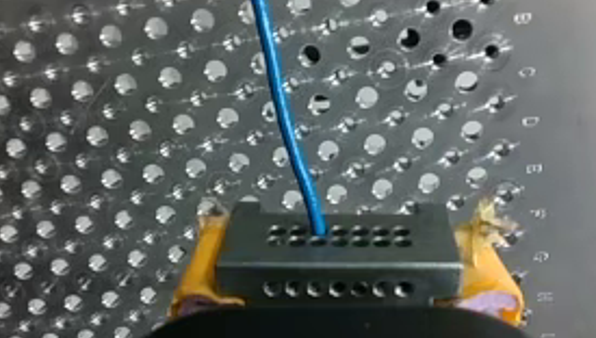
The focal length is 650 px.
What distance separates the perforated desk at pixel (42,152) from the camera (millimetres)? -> 302 millimetres
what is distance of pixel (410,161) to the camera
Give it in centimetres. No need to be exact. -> 27 centimetres
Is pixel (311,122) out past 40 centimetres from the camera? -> No
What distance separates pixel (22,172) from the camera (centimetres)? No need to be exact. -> 31 centimetres
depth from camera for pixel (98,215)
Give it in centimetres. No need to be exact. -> 31 centimetres
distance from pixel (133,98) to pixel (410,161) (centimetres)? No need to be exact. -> 12 centimetres
